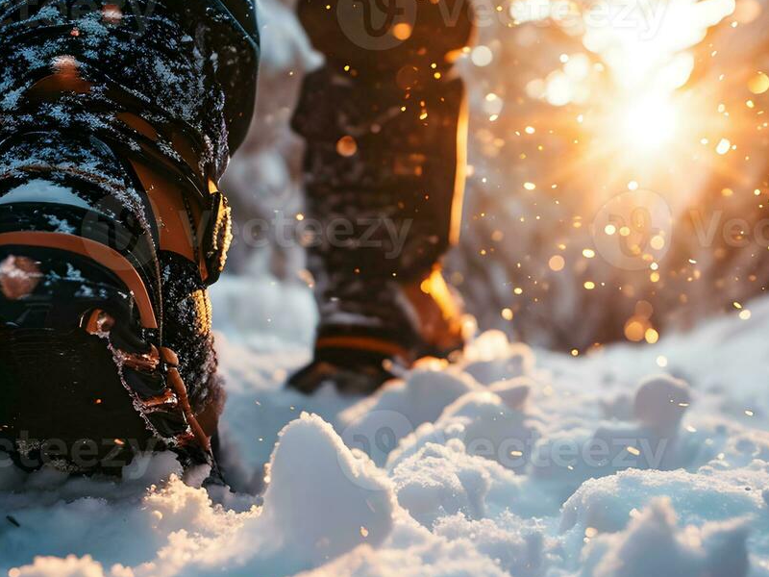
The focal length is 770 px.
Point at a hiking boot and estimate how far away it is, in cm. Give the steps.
Position in the image: (76, 294)
Opposite edges: (56, 466), (101, 93)
Apparent span = sqrt((101 - 56)^2 + (466 - 93)^2) = 376 px
Actual span: about 15.0 cm
Distance = focal length * actual span / apparent span = 770 * 15.0 / 376 = 30.7 cm
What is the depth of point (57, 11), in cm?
34.6
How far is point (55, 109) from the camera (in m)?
0.33
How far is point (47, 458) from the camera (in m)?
0.31
